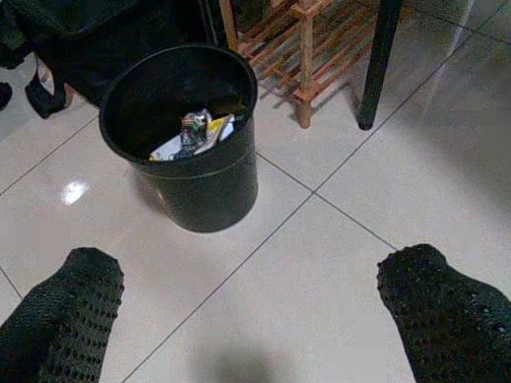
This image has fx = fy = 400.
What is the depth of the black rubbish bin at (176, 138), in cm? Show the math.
Actual size ≈ 22.8 cm
Edges: (105, 139), (253, 137)
Size in the image = √((253 − 105)² + (139 − 137)²) = 148 px
Distance = focal length × actual size / size in the image = 400 × 22.8 / 148 = 61.6 cm
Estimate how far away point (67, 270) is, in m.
0.084
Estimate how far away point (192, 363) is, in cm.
69.3
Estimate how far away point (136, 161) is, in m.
0.581
